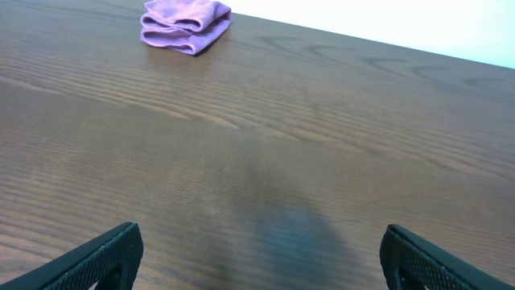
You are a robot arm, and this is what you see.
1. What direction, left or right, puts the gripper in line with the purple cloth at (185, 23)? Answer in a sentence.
From the hand's current position, the purple cloth is to the left.
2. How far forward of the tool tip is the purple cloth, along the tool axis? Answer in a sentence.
To be level with the purple cloth, the gripper must still advance 14.7 inches.
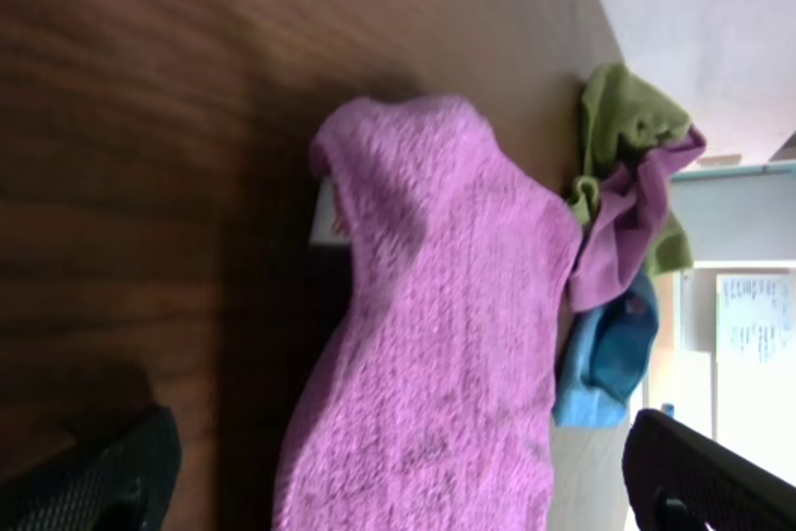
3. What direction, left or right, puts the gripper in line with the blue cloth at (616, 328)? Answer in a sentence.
From the hand's current position, the blue cloth is to the right.
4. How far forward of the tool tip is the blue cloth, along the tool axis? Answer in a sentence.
To be level with the blue cloth, the gripper must still advance 12.9 inches.
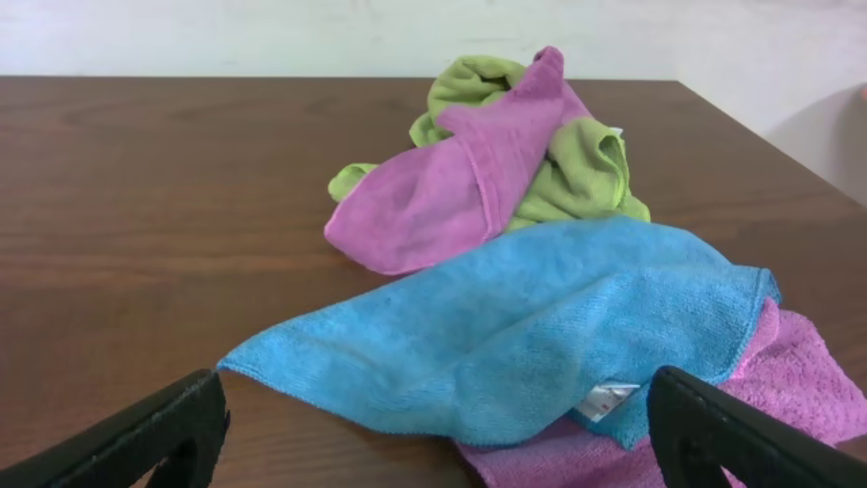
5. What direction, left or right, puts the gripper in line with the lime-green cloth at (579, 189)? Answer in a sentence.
From the hand's current position, the lime-green cloth at (579, 189) is to the right.
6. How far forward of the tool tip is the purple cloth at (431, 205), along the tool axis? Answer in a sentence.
To be level with the purple cloth at (431, 205), the gripper must still advance 8.8 inches.
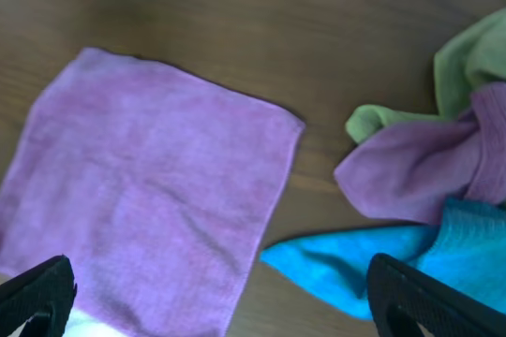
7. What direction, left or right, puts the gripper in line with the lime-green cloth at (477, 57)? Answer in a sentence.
From the hand's current position, the lime-green cloth at (477, 57) is to the right.
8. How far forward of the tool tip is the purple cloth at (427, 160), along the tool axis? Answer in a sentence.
To be level with the purple cloth at (427, 160), the gripper must still advance 7.7 inches.
